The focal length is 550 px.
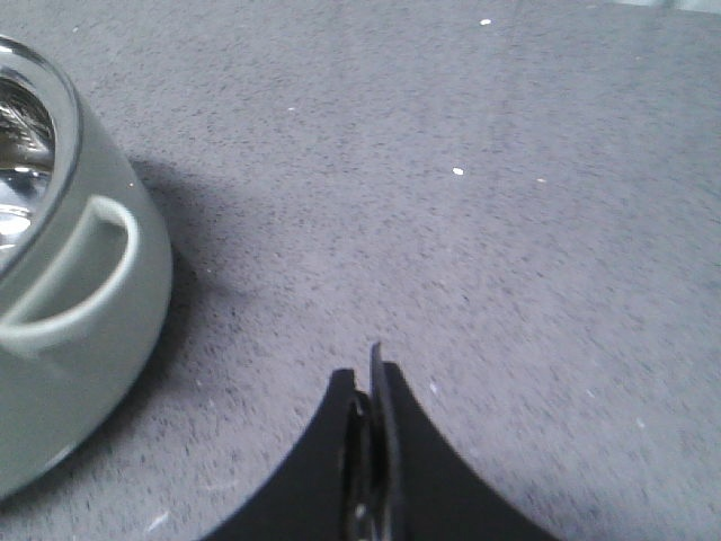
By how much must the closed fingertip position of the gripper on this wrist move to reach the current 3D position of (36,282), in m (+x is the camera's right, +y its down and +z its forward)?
(-0.127, -0.022, 0.100)

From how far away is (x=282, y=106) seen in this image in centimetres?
46.0

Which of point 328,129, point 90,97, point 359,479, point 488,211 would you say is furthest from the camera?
point 90,97

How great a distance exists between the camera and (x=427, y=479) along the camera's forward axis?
0.07m

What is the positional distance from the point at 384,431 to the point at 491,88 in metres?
0.42

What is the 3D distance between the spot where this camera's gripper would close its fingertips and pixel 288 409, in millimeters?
205

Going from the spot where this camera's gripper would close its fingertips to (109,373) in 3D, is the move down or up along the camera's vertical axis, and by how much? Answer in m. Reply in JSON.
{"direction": "down", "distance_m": 0.026}

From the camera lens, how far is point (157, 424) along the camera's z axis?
310 mm

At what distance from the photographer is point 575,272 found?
1.147ft

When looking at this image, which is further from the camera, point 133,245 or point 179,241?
point 179,241

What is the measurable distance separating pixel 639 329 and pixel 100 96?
45.4 cm

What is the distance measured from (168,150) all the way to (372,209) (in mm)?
173

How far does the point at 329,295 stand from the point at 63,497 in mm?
179

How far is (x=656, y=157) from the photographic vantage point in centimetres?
40.1

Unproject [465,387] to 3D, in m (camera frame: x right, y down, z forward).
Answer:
(0.061, 0.072, 0.311)

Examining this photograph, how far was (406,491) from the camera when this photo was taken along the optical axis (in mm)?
71

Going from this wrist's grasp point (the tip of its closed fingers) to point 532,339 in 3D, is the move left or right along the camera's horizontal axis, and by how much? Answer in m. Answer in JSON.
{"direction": "right", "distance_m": 0.099}

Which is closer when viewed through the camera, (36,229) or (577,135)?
(36,229)

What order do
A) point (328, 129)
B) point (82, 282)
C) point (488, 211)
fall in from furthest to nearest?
point (328, 129) > point (488, 211) > point (82, 282)

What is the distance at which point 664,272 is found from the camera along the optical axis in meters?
0.34

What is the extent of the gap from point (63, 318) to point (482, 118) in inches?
13.22

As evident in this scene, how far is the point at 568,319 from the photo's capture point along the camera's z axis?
0.33 meters

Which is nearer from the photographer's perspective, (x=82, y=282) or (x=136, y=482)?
(x=82, y=282)

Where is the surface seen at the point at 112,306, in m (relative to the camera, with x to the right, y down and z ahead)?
(-0.094, 0.019, 0.215)

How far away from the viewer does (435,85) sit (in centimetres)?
46.4

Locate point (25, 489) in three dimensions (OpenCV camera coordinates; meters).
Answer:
(-0.175, 0.122, 0.294)

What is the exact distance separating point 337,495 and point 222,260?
0.32 metres
